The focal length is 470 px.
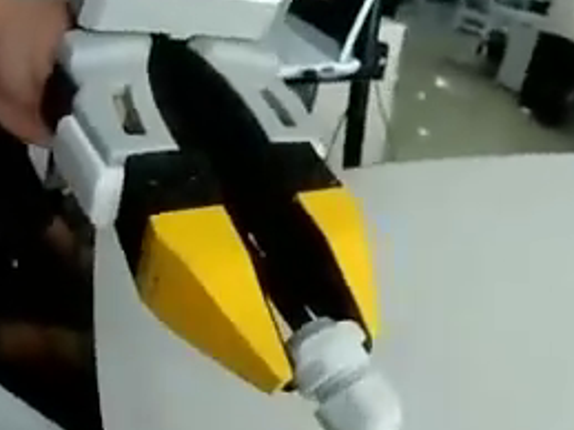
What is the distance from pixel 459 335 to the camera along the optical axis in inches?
15.15

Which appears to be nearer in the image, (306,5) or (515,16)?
(306,5)

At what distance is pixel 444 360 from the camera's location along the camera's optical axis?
360mm

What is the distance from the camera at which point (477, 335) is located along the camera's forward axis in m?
0.384

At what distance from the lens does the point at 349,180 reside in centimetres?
62.8

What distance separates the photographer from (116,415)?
0.325 metres

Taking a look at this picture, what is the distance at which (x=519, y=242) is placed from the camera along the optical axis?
1.680 feet

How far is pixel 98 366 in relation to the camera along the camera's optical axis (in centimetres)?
36.6

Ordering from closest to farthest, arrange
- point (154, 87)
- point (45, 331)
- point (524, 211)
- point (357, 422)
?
point (357, 422), point (154, 87), point (524, 211), point (45, 331)

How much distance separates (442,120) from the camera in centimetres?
305.9

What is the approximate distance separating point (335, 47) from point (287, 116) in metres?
0.479

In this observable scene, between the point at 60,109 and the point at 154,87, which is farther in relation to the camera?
the point at 154,87

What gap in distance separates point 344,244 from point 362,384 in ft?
0.125

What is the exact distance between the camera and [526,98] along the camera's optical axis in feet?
10.992

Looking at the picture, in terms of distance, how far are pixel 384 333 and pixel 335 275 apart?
29.9 centimetres

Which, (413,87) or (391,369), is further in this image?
(413,87)

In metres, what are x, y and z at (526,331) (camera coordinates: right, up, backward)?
(0.221, -0.106, -0.386)

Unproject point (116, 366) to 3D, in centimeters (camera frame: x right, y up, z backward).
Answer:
(-15.1, -11.7, -36.6)

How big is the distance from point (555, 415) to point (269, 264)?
1.012 ft

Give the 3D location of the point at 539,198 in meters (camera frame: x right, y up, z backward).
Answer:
(0.360, 0.034, -0.610)

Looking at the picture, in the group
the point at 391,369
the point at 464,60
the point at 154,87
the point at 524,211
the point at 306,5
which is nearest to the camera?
the point at 154,87

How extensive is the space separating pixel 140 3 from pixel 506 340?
387 millimetres

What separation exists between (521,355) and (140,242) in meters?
0.364
